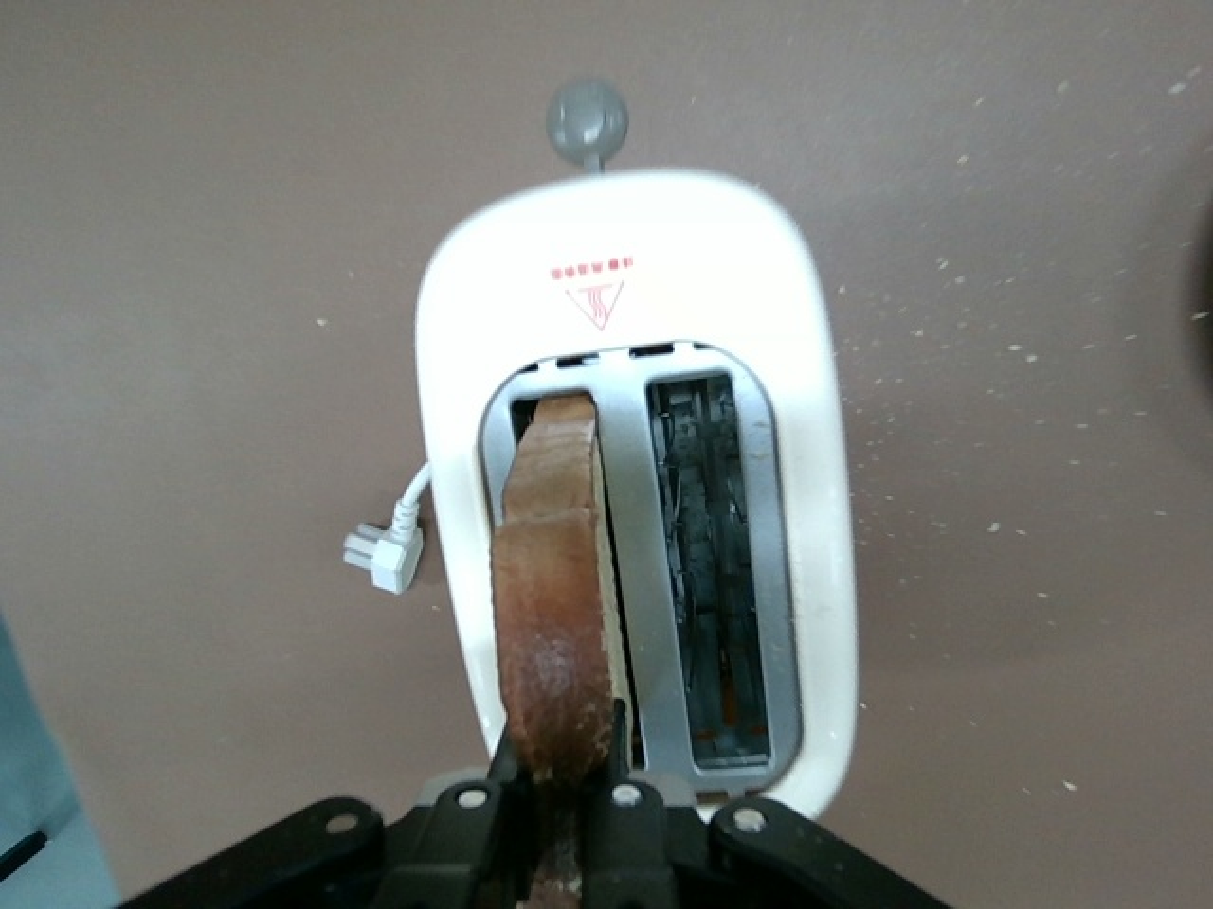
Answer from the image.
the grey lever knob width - 2.6 centimeters
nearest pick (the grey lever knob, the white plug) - The grey lever knob
